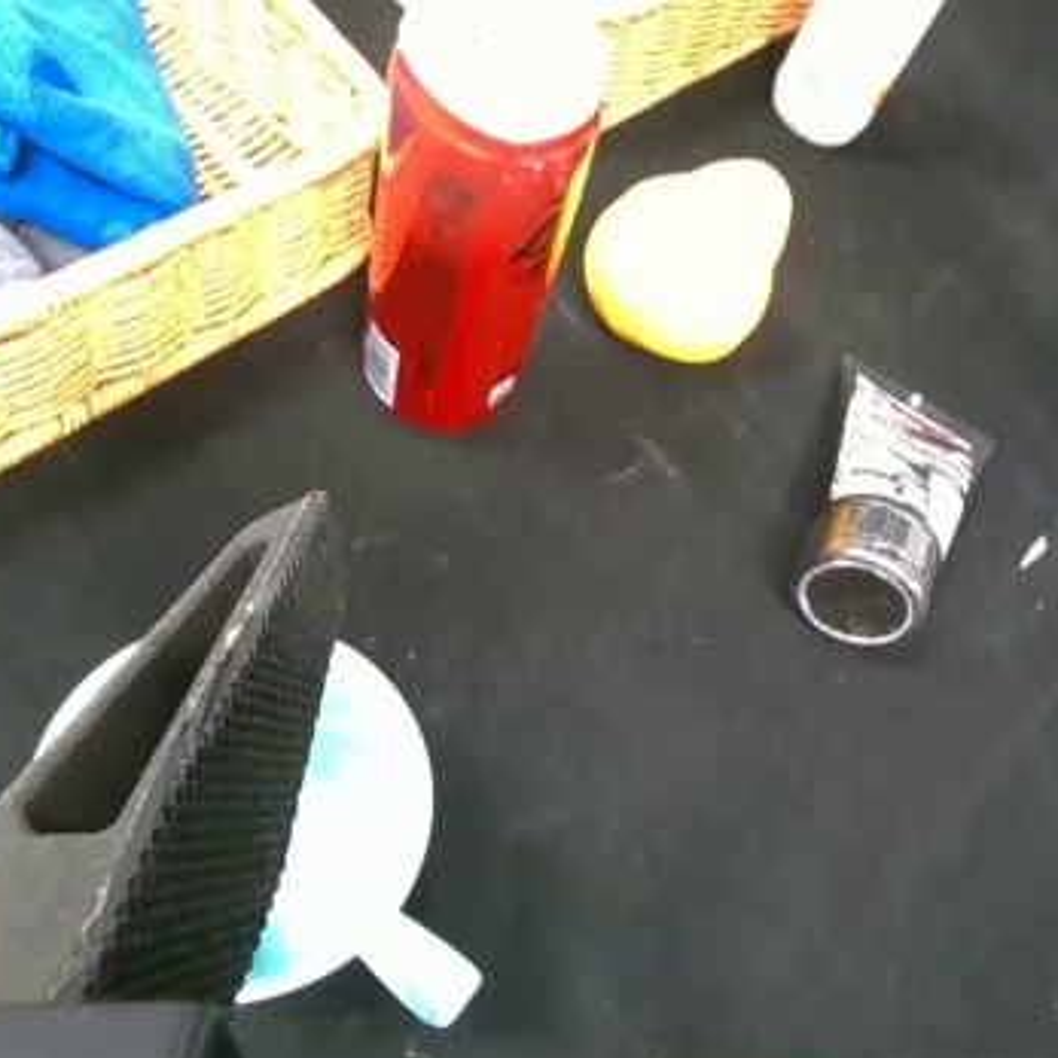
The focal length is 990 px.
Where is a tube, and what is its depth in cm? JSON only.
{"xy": [910, 461], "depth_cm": 37.7}
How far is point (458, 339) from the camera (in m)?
0.310
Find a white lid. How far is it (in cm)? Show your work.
Pixel: (504, 56)
Edges: (413, 71), (605, 71)
Apparent span = 605 - 413 = 192 px
True span ≈ 4.9 cm
Depth = focal length * true span / apparent span = 990 * 4.9 / 192 = 25.3 cm
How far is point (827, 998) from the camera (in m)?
0.310
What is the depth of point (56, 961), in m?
0.063
